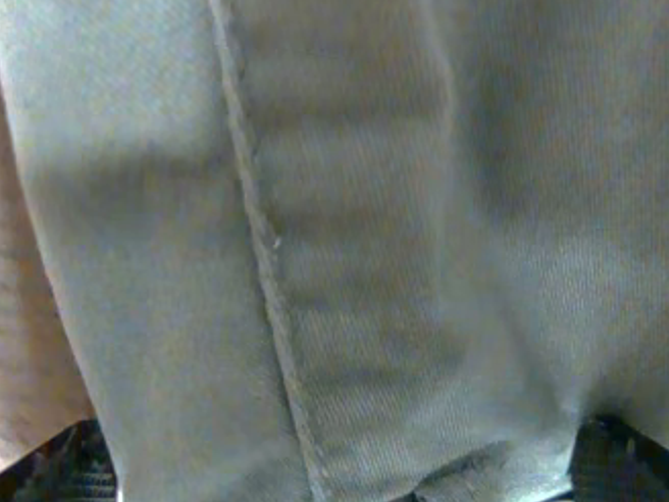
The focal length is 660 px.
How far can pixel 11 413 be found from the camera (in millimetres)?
95

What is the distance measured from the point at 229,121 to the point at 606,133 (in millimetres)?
44

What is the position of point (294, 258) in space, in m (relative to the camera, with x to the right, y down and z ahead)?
(-0.005, 0.001, 0.079)

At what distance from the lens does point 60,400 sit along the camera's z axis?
0.312ft

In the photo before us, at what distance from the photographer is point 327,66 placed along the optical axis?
7.2cm

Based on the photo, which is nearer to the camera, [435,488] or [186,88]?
[186,88]

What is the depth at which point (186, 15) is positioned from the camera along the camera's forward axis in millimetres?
70

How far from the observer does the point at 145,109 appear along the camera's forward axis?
73mm

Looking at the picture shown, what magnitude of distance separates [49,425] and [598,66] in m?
0.09

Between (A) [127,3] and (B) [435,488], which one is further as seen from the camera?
(B) [435,488]

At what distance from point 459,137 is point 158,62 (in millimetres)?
35

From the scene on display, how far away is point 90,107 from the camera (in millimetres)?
73

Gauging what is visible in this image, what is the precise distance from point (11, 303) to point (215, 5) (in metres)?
0.05

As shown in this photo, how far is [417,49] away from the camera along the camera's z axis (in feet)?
0.24

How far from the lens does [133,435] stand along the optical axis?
8.6 centimetres

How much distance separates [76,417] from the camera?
9.6 cm

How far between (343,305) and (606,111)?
0.04 m

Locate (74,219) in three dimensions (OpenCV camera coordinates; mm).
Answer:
(-30, -4, 78)

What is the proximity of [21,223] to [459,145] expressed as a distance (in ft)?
0.19

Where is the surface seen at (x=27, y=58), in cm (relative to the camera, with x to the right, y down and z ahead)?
(-3.3, -2.1, 7.0)
